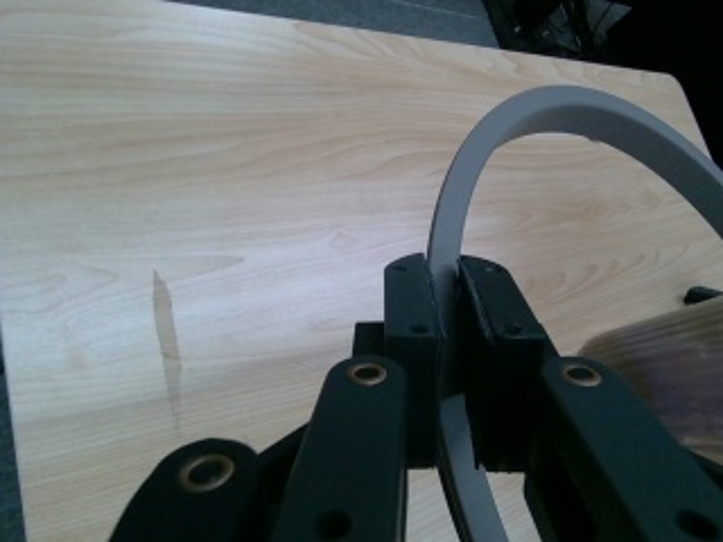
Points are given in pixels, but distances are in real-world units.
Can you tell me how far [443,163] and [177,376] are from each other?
0.272 m

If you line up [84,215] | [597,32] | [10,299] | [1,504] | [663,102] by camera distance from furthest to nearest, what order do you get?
[597,32], [1,504], [663,102], [84,215], [10,299]

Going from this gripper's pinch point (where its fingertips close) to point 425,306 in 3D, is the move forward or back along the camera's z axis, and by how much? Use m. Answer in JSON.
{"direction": "back", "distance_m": 0.027}

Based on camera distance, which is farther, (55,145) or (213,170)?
(213,170)

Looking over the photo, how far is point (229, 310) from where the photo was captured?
1.021ft

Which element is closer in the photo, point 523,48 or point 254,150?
point 254,150

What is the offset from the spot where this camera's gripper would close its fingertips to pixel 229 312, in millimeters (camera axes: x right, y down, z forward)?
(-100, 18, 198)

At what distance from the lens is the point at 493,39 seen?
5.217 ft

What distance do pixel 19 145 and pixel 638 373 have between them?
43.7 centimetres

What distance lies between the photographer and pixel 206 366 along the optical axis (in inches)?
11.67

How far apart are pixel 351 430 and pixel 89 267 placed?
272mm

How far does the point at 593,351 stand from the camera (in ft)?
1.352

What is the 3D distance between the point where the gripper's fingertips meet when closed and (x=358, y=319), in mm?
236

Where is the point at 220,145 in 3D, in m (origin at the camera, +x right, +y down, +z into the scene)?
(-0.095, -0.085, 0.342)

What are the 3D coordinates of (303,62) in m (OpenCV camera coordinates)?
(-0.045, -0.166, 0.393)

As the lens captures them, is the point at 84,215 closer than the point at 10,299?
No

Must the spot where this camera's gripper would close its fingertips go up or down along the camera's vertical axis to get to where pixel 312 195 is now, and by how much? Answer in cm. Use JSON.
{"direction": "up", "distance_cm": 6.2}

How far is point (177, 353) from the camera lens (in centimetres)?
29.2

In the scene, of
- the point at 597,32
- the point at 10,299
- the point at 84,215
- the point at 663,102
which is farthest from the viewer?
the point at 597,32

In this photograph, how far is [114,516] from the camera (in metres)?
0.258

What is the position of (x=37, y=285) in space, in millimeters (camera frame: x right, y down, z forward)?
(-172, 8, 273)

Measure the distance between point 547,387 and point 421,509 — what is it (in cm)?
29.4

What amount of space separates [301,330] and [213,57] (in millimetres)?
207

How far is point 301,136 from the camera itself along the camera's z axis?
0.371 metres

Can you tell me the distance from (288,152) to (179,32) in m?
0.110

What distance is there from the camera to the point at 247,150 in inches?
13.74

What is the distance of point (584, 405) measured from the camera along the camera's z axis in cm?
6.3
